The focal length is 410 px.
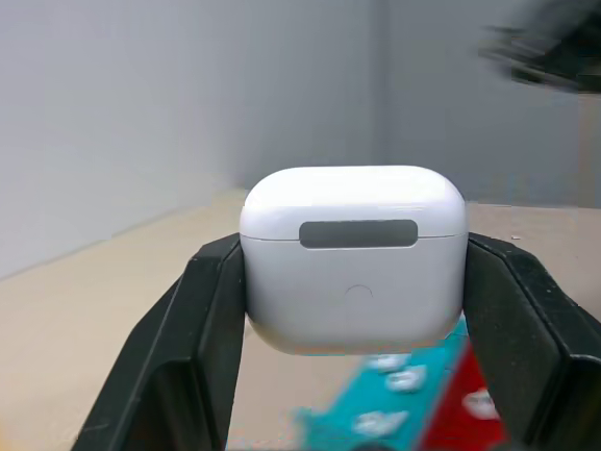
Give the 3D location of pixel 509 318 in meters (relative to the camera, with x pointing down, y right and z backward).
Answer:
(0.016, 0.037, -0.070)

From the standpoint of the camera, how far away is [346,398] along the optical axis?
11.94 inches

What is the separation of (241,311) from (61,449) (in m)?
0.302

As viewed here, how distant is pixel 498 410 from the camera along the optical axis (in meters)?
0.073

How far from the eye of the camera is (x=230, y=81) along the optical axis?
847mm

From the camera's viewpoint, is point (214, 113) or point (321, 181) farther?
point (214, 113)

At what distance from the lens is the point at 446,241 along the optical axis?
0.084 meters

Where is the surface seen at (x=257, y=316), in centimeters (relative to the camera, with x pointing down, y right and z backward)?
(2.0, -0.9, -9.2)

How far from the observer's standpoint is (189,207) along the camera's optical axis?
2.743ft

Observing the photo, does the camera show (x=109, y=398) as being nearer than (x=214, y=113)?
Yes

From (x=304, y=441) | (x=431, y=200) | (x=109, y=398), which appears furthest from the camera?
(x=304, y=441)

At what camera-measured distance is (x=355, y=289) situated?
8.6 centimetres

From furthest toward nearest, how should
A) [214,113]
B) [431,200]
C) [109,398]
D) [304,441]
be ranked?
[214,113], [304,441], [431,200], [109,398]

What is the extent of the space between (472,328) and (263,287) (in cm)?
4.6

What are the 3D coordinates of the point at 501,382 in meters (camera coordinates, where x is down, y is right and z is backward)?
(0.028, 0.036, -0.073)

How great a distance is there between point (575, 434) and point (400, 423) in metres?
0.232

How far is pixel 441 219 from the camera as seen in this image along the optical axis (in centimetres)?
8.3

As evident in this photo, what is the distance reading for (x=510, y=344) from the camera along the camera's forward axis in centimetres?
7.0

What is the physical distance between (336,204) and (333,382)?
271 mm

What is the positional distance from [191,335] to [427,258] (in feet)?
0.161

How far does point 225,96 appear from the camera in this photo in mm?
845

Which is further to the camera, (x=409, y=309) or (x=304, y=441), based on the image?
(x=304, y=441)
